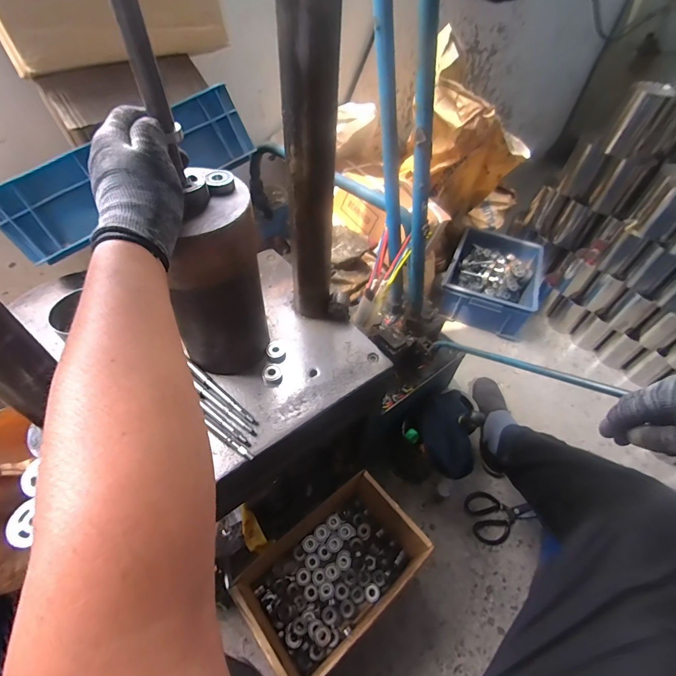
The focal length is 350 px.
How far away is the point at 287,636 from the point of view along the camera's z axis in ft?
2.088

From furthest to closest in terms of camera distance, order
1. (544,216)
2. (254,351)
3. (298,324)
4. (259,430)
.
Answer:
(544,216), (298,324), (254,351), (259,430)

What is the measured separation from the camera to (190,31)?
611mm

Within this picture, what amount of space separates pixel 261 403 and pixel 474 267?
41.82 inches

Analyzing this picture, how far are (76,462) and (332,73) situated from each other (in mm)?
424

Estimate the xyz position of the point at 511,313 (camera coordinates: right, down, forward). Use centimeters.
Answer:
(55.2, -7.5, 112.8)

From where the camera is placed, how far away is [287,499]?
0.769 meters

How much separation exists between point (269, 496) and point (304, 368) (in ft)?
1.137

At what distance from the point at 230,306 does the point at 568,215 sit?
133.2 cm

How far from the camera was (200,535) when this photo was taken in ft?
0.598

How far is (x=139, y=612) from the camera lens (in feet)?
0.452

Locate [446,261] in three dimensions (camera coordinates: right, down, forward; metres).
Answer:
(0.439, -0.308, 1.442)

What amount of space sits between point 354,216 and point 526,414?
31.65 inches

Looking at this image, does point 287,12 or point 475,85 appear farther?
point 475,85

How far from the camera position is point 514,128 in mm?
1962

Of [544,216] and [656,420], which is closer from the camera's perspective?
[656,420]

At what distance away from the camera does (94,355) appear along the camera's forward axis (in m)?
0.205

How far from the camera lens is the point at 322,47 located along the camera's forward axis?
36.0 centimetres

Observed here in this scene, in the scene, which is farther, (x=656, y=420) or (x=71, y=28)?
(x=71, y=28)

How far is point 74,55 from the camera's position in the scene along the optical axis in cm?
52.5

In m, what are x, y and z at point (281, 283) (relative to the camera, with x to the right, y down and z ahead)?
(-0.113, -0.107, 0.700)

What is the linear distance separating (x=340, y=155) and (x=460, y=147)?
0.367m

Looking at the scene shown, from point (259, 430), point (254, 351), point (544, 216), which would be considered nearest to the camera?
point (259, 430)
